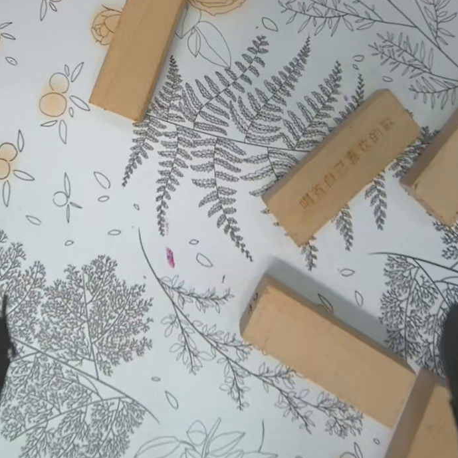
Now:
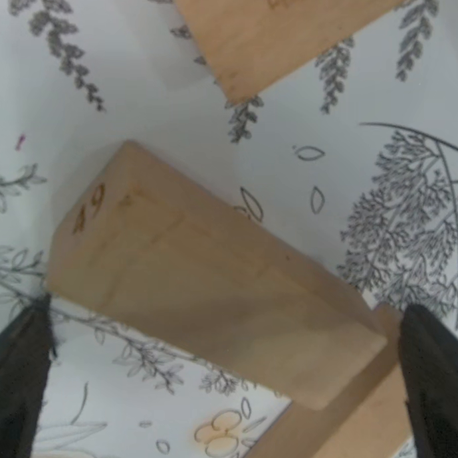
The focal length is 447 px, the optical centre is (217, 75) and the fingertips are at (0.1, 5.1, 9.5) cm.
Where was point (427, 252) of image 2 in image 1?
[438, 330]
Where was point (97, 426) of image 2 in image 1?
[272, 456]
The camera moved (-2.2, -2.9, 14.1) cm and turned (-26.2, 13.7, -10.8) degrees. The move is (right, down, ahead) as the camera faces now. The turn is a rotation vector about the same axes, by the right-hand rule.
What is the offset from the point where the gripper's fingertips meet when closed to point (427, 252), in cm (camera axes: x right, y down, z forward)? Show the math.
In image 1: (438, 330)
Lens distortion: small
Corrected for the turn = (438, 330) rotated by (26.2, -13.7, 10.8) degrees = (273, 114)
Parallax in x = 273 - 427 = -154 px
Pixels from centre = 273 - 217 = 56 px
Depth = (focal length * move right - pixels from centre * move ahead) / parallax = (447 * (-2.2) - 56 * 14.1) / (-154) = (-983.4 - 789.6) / (-154) = -1773 / (-154) = 11.5 cm
Right of the camera ≈ 5.4 cm
Down from the camera ≈ 4.3 cm
Offset = (right, down, depth) - fingertips = (5.4, 4.3, 11.5) - (0.1, 5.1, 9.5) = (5.3, -0.8, 2.0) cm
If I closed now, would that point be between the fingertips? no
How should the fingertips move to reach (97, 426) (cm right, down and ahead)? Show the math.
In image 1: (272, 456)
Lens distortion: small
Corrected for the turn = (272, 456) rotated by (26.2, -13.7, 10.8) degrees = (122, 185)
Parallax in y = 185 - 426 = -241 px
Pixels from centre = 185 - 75 = 110 px
Depth = (focal length * move down - pixels from centre * move ahead) / parallax = (447 * (-2.9) - 110 * 14.1) / (-241) = (-1296.3 - 1551) / (-241) = -2847.3 / (-241) = 11.8 cm
Right of the camera ≈ -3.2 cm
Down from the camera ≈ 8.7 cm
Offset = (right, down, depth) - fingertips = (-3.2, 8.7, 11.8) - (0.1, 5.1, 9.5) = (-3.3, 3.6, 2.3) cm
If I closed now, would that point be between the fingertips? no
